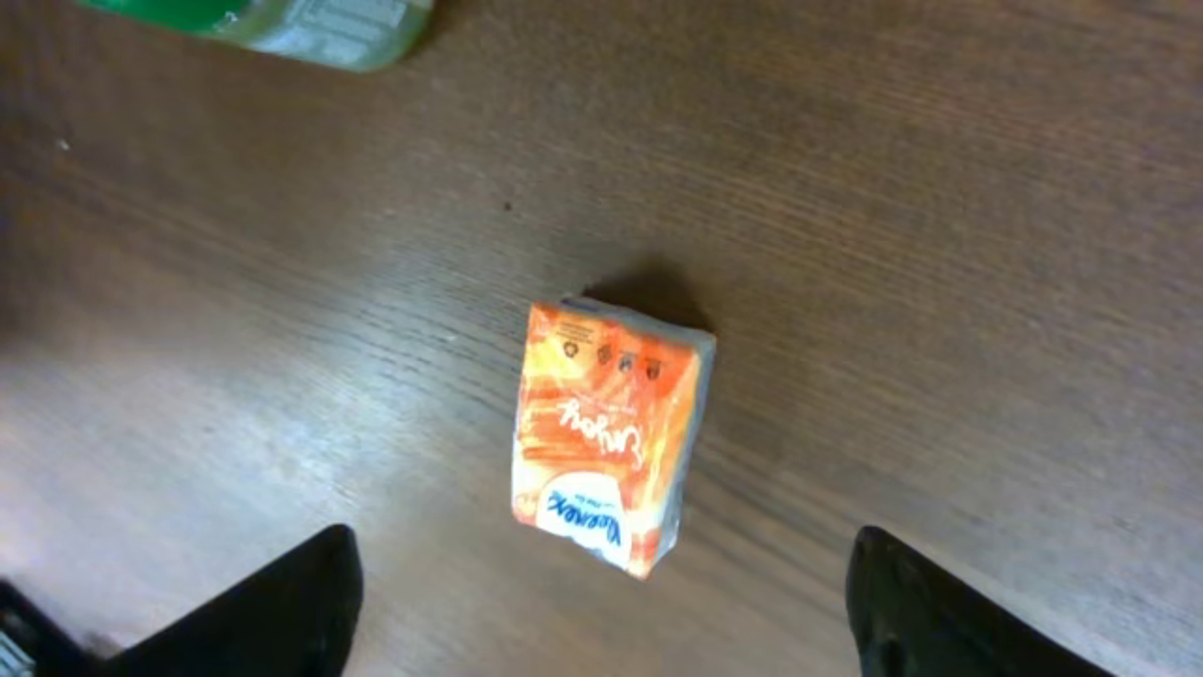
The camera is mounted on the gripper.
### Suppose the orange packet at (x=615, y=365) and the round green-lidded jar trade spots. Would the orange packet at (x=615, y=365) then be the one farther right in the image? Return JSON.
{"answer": "no"}

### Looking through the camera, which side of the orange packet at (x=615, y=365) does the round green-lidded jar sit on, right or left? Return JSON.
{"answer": "left"}

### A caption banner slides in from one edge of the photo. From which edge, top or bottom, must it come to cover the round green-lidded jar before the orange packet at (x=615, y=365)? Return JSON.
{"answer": "top"}

